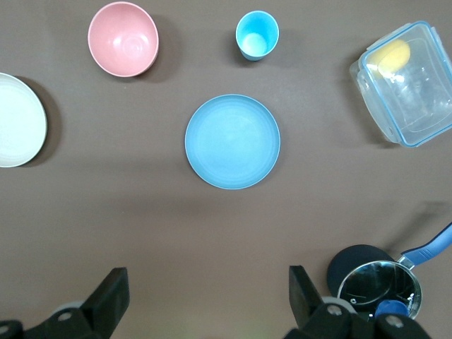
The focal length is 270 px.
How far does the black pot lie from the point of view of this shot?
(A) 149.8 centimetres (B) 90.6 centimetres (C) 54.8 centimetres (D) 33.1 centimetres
(C)
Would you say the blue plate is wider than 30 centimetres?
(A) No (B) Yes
(A)
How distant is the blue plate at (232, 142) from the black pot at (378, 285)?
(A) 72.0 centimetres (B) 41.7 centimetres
(B)
